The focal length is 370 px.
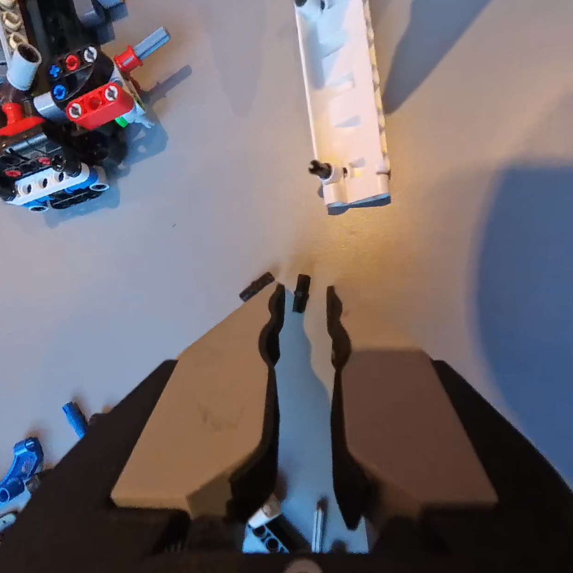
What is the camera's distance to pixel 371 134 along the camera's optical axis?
0.478ft

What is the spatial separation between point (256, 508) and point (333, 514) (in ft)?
0.323

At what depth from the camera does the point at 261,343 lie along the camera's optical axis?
10.0 centimetres

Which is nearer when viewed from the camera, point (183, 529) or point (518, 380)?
point (183, 529)

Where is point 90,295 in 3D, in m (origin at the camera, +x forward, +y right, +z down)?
(0.180, -0.090, 0.006)

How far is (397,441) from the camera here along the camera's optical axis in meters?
0.070

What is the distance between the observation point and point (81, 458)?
0.229ft

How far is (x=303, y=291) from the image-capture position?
15.4 cm

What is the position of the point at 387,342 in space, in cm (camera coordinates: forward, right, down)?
(9.9, 2.8, 1.6)

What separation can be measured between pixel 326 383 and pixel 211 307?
0.196 ft

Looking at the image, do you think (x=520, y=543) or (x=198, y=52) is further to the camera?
(x=198, y=52)

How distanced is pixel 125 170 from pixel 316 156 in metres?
0.087

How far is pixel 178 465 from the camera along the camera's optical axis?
0.222 ft

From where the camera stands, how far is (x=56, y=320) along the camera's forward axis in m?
0.184

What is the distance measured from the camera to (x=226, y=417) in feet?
0.255

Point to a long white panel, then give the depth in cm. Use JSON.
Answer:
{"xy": [344, 85], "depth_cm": 15.1}

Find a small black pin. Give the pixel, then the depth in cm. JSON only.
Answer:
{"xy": [302, 293], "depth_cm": 15.4}

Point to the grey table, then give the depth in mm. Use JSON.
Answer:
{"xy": [199, 263], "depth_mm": 169}

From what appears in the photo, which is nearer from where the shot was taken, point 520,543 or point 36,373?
point 520,543
